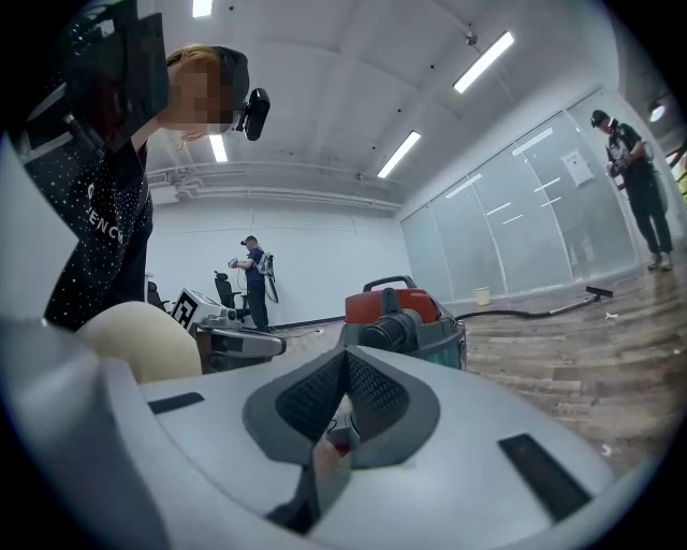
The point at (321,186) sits 3.89 meters from the camera.
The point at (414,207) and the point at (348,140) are 2.33 meters apart.
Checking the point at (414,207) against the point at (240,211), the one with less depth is the point at (240,211).
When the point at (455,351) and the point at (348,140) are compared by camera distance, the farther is the point at (348,140).
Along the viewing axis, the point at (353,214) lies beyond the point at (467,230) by 1.54 meters.
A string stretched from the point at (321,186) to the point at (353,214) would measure 1.12 meters.
